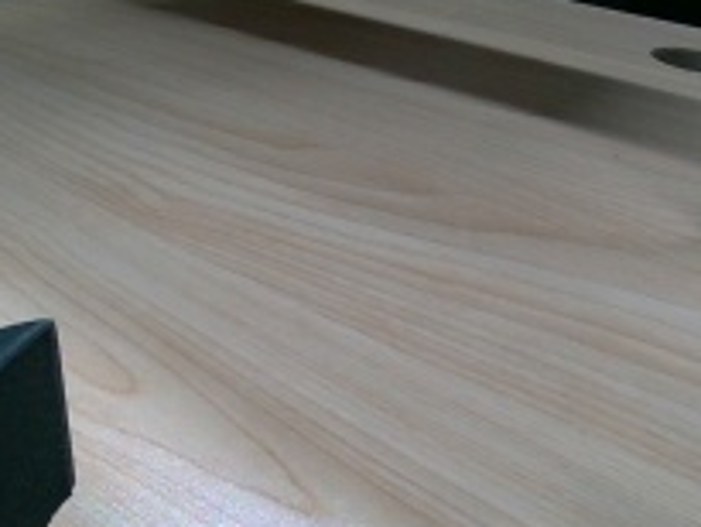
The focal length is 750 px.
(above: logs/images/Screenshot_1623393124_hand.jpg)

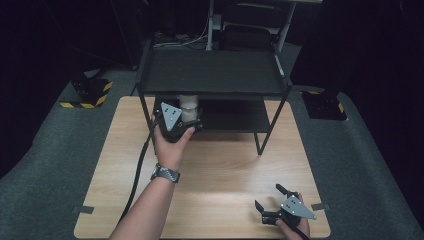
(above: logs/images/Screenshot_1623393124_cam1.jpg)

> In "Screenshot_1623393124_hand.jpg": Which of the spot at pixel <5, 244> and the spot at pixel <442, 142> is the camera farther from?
the spot at pixel <442, 142>
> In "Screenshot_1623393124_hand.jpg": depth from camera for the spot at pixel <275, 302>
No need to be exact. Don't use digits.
twenty-five centimetres
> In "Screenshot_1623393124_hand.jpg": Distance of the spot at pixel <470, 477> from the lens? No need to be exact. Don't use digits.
nineteen centimetres
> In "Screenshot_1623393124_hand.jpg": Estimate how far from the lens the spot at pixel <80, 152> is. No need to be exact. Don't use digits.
thirty-three centimetres
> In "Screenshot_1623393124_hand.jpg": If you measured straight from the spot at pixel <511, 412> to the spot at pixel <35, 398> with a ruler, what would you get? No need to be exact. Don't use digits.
fifteen centimetres
